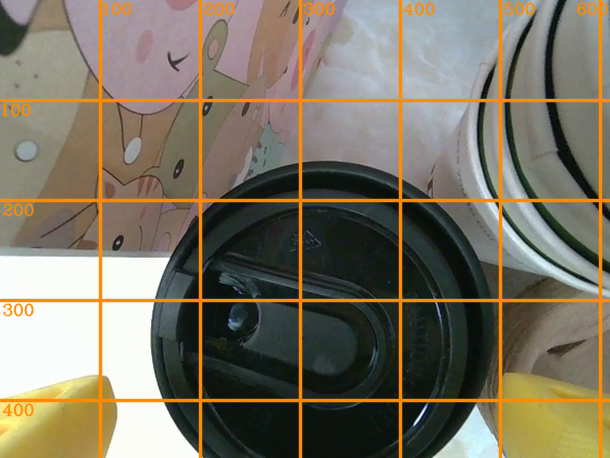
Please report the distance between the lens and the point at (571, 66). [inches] Approximately 2.8 in.
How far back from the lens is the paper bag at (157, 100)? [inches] Approximately 3.2 in.
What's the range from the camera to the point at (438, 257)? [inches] Approximately 3.9 in.
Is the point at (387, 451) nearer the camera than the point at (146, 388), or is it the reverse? The point at (387, 451).
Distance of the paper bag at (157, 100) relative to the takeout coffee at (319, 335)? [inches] Approximately 2.6 in.
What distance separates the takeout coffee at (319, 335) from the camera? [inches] Approximately 4.0 in.
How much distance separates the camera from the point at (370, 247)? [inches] Approximately 4.1 in.
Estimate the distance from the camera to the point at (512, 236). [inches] Approximately 4.1 in.
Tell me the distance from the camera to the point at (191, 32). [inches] Approximately 3.2 in.
